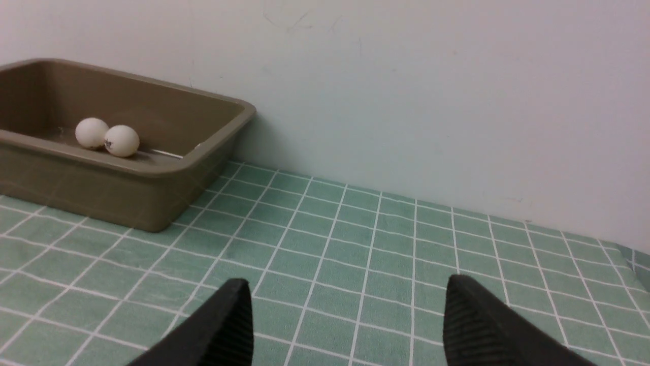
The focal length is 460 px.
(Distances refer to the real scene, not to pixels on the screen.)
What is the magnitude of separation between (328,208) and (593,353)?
0.308 m

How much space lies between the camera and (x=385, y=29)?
0.530 metres

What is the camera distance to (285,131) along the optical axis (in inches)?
24.08

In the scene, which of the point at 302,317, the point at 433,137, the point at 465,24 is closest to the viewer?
the point at 302,317

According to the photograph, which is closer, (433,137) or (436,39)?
(436,39)

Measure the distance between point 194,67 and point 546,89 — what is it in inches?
16.91

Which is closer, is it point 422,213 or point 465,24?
point 465,24

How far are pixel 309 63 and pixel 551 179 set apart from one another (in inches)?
13.24

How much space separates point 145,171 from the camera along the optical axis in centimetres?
39.6

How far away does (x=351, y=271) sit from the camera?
463 millimetres

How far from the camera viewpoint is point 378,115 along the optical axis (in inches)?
22.83

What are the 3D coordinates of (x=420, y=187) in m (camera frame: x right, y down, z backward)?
(0.115, -0.005, -0.617)

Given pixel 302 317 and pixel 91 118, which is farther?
pixel 91 118

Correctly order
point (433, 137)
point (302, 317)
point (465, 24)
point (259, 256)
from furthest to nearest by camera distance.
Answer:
point (433, 137)
point (465, 24)
point (259, 256)
point (302, 317)

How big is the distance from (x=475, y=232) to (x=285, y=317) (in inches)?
11.28

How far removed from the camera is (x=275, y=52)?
1.853 feet

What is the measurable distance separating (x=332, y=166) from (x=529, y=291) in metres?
0.286

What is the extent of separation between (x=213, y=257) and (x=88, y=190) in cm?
13.4

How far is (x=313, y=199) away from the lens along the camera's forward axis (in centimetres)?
57.8

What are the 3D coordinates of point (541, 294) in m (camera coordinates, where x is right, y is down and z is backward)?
(0.215, 0.107, -0.482)

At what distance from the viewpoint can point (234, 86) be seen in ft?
1.949

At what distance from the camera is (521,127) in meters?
0.557

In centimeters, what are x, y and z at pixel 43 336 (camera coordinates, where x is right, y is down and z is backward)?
(-21.3, 10.6, -33.7)
